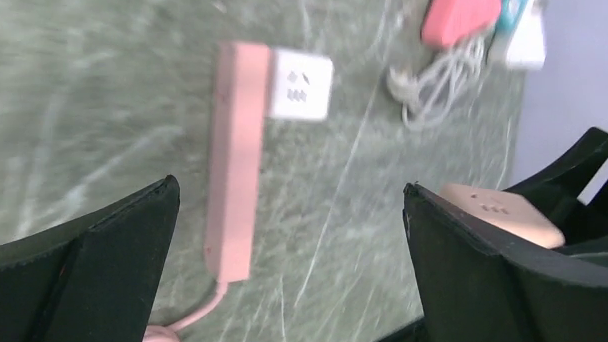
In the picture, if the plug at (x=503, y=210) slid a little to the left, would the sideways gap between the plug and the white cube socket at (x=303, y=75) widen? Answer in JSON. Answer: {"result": "no"}
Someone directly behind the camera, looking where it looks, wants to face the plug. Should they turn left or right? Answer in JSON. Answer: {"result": "right"}
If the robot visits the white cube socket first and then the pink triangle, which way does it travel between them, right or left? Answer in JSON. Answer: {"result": "right"}
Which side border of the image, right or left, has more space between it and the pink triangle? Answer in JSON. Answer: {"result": "left"}
